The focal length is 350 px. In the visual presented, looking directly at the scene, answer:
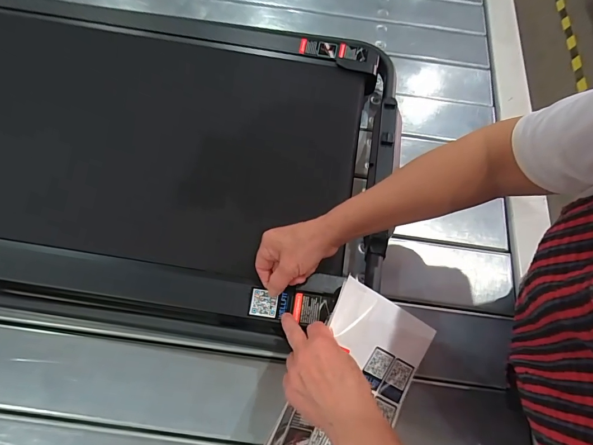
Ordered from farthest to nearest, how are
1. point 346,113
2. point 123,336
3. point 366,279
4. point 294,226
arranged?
point 346,113 > point 123,336 > point 366,279 > point 294,226

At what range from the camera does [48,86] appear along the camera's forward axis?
1.949 ft

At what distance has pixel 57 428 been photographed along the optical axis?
44.9cm

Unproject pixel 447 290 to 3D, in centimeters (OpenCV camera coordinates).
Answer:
(22.6, 10.2, 50.4)

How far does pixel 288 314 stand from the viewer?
40.7 centimetres

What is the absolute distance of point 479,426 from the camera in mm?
429

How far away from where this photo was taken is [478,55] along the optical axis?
0.700 meters

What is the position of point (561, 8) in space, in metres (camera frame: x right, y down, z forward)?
(1.568, -1.260, 1.944)

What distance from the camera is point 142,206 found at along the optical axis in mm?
522

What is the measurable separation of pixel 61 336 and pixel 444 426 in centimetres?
51.3

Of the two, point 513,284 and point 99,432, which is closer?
point 99,432

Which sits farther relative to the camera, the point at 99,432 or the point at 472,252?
the point at 472,252

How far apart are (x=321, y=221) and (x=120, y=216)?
0.310 meters

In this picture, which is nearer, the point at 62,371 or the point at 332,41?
the point at 62,371

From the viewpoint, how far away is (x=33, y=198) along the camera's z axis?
50.7 centimetres

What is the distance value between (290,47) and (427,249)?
41.9 cm

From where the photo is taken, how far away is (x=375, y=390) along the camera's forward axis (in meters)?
0.428

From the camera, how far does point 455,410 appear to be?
436 millimetres

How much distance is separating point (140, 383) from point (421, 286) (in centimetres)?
40.1

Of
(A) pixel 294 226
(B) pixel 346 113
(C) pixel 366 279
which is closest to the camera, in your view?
(A) pixel 294 226

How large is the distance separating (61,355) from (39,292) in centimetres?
9.0

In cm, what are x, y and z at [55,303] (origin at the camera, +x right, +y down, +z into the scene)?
(-29.1, 9.9, 45.2)

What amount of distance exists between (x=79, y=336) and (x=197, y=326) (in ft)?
0.604
